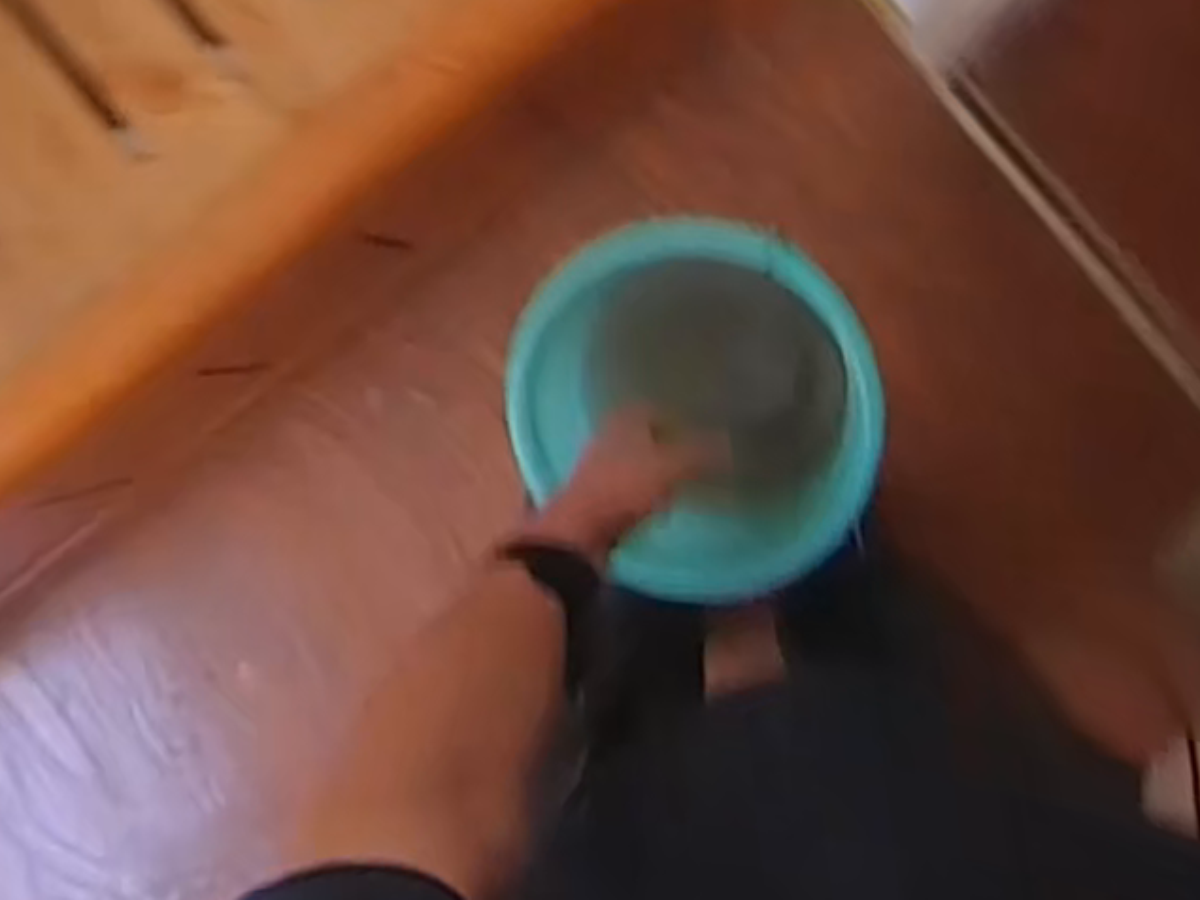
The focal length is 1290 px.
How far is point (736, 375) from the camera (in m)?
0.96
